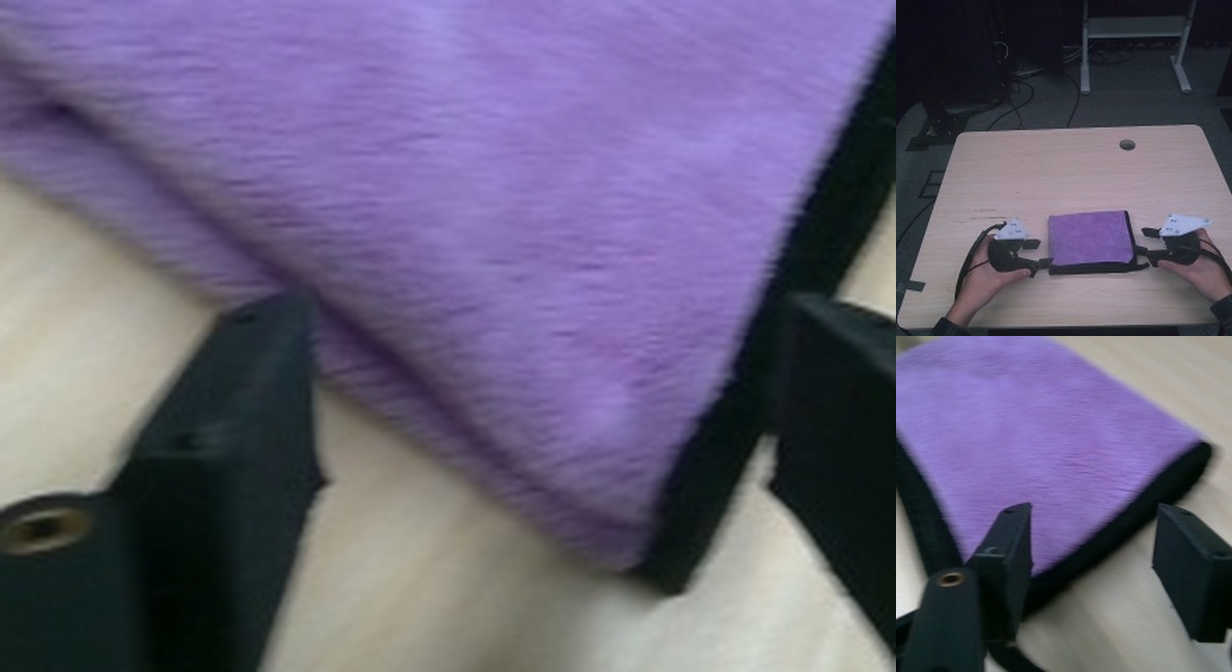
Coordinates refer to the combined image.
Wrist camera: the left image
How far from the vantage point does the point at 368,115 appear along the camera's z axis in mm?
163

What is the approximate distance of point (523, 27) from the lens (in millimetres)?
187

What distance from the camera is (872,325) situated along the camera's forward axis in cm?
8.8

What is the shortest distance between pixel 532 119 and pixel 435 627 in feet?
0.310

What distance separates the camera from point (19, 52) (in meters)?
0.151

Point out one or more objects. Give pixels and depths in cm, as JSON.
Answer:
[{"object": "cloth", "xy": [485, 110], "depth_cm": 17.1}]

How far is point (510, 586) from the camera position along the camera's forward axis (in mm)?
141

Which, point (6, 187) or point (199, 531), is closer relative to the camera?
point (199, 531)

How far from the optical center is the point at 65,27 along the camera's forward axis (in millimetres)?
154

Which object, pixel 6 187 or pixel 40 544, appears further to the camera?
pixel 6 187

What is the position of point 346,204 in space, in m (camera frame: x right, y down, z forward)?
(-0.017, -0.022, 0.151)

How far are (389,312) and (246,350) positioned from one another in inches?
2.49

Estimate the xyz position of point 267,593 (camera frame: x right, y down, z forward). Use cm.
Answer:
(-1.5, 2.2, 7.9)

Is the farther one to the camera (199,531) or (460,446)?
(460,446)

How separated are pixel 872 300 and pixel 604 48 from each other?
74 mm

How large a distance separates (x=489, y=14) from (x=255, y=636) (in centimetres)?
14.5

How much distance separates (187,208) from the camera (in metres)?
0.157

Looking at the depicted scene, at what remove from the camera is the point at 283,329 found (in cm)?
9.1
